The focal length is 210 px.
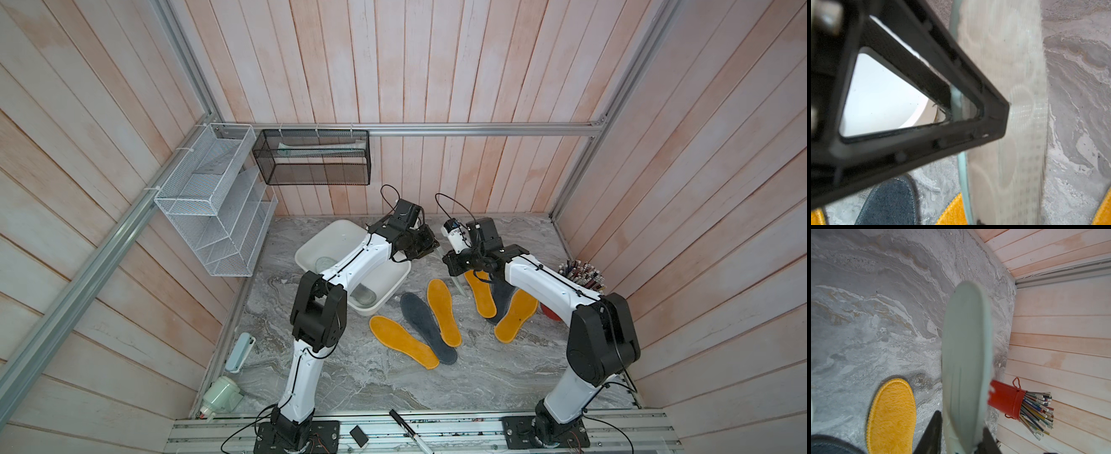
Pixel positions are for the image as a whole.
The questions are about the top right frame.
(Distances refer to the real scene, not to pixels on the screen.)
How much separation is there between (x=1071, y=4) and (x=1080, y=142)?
18.4 cm

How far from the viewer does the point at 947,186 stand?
9.73 inches

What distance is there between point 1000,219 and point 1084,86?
0.214 m

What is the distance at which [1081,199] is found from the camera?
8.40 inches

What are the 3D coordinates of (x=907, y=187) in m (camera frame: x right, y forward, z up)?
(-0.062, 0.251, -0.083)

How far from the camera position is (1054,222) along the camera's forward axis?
21.2cm

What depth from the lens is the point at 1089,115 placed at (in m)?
0.237

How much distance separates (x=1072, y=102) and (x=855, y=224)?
0.954 ft

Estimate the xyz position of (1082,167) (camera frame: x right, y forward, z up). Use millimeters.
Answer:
(136, 222, -57)

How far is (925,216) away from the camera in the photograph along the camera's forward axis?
24.3 centimetres

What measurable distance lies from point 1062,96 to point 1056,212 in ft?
0.414

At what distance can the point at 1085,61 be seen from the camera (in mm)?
258

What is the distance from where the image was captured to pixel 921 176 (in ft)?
0.847

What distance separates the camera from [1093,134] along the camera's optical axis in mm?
230

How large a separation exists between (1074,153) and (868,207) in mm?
248

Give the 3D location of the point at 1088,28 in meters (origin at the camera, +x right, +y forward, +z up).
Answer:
(0.171, 0.270, 0.105)

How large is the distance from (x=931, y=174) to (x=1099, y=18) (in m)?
0.293

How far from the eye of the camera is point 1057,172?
0.226m
